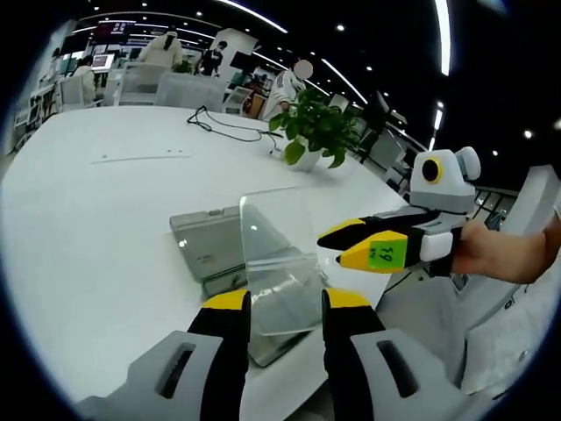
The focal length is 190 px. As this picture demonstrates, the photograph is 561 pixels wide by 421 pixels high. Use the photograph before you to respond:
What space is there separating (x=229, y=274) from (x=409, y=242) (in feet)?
0.636

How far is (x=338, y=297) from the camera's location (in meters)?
0.089

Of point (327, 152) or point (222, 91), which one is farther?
point (222, 91)

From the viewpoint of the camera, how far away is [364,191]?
92.3 centimetres

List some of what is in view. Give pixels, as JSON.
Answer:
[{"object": "clear divider", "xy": [276, 264]}]

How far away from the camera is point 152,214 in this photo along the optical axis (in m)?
0.254

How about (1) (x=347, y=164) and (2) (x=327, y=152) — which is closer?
(2) (x=327, y=152)

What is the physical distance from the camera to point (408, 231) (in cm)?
10.9

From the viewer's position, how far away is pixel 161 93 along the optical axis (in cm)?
71.8

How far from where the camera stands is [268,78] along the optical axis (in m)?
4.153

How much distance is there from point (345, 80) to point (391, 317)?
552.1 cm

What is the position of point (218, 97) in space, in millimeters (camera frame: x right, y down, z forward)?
(-414, -704, 959)

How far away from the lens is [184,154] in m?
0.441

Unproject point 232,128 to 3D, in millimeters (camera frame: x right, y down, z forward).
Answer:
(-247, -387, 801)

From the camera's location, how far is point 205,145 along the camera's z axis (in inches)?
21.25

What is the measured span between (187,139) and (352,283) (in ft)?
2.070

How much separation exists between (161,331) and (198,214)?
0.184 meters

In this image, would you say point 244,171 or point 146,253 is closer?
point 146,253
